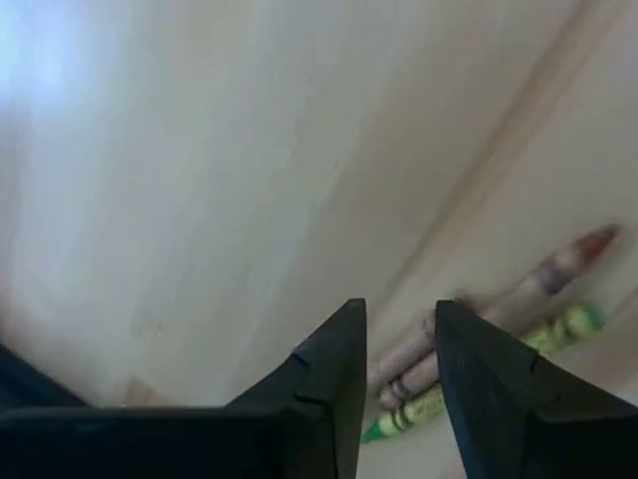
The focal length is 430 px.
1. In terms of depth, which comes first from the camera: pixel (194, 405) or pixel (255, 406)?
pixel (255, 406)
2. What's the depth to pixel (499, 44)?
99 millimeters
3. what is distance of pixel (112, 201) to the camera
163 millimeters
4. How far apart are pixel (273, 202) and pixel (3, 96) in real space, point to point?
107 millimeters
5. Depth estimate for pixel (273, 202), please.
138 millimeters
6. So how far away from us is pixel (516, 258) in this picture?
116 millimeters
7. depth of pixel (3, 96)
164 millimeters
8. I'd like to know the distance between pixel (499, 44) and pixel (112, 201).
138 millimeters
